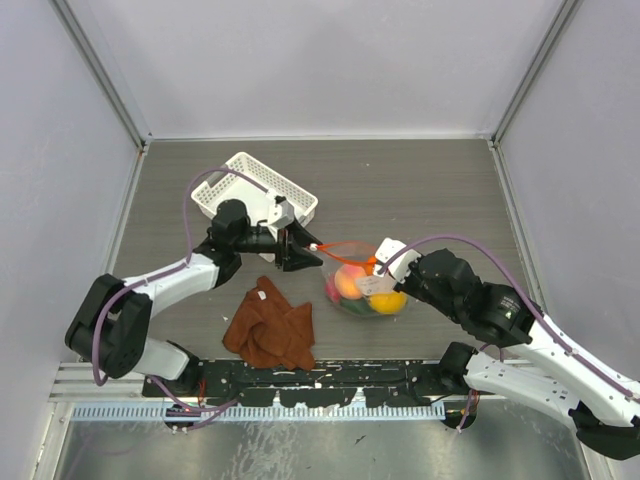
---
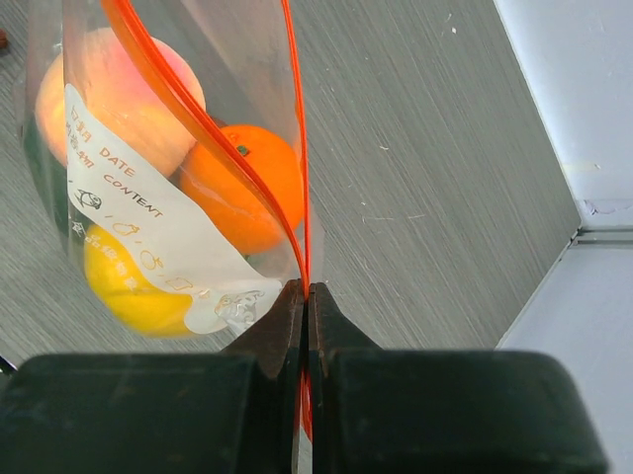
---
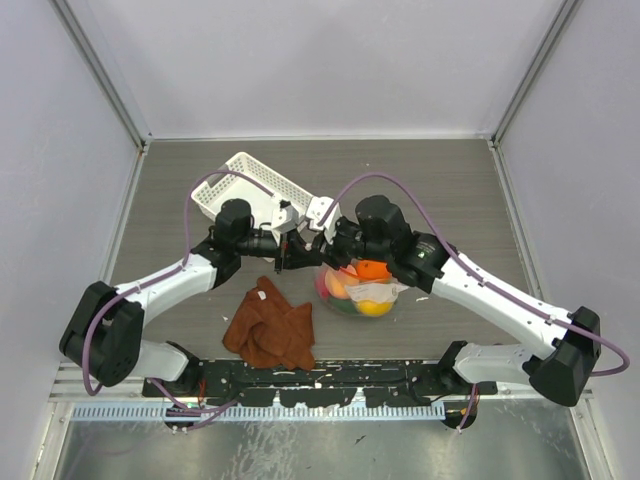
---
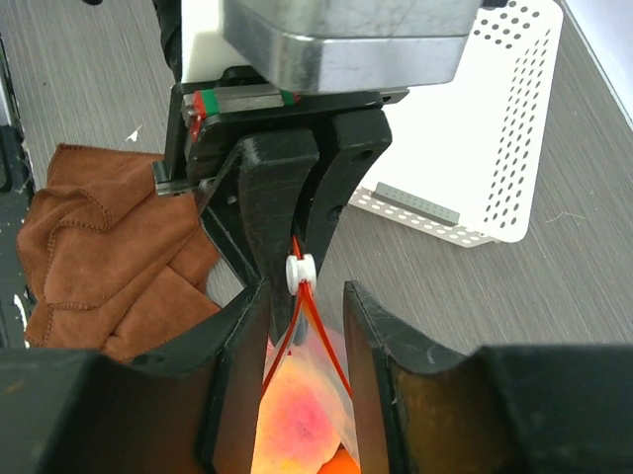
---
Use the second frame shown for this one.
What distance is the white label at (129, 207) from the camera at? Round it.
I'd say 15 cm.
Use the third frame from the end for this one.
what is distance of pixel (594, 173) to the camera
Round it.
Looks like 64 cm.
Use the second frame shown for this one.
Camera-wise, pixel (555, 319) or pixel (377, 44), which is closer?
That's pixel (377, 44).
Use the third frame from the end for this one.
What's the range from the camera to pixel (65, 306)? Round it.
Roughly 29 cm.
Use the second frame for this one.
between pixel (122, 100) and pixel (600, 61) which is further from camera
Pixel (600, 61), by depth.
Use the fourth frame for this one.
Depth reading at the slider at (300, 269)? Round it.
16 cm, roughly.
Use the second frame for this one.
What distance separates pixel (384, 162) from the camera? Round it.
That's 45 cm.
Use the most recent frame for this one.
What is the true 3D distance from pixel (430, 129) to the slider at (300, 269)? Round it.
Estimated: 36 cm.
